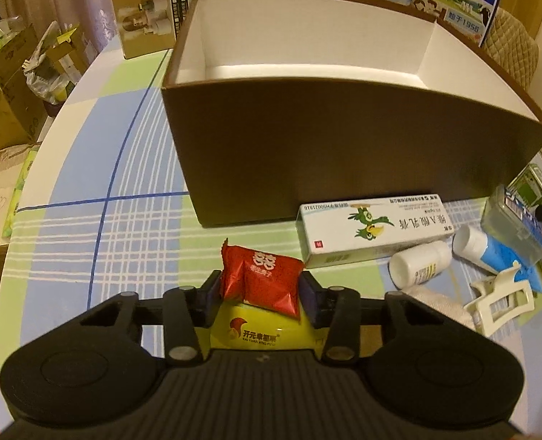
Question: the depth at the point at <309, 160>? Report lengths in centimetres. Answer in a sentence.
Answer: Relative to the camera, the point at <309, 160> sits at a depth of 14.9 cm.

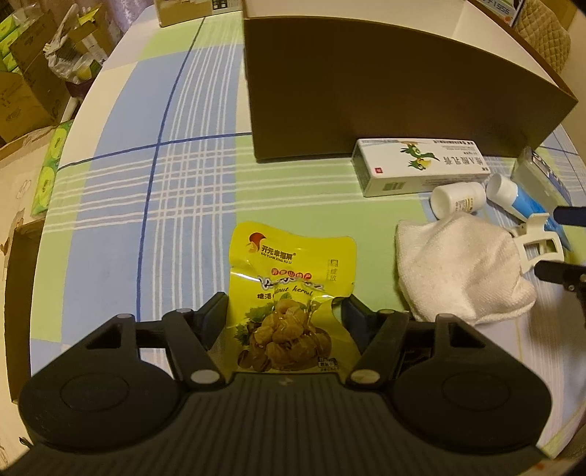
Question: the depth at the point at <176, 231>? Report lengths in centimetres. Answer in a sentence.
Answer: Relative to the camera, the point at <176, 231> sits at a depth of 18.8 cm.

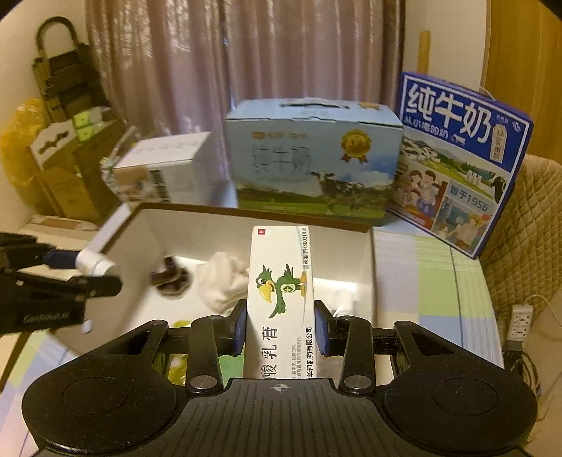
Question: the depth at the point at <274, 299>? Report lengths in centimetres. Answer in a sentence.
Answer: Relative to the camera, the point at <274, 299> sits at a depth of 13.3 cm.

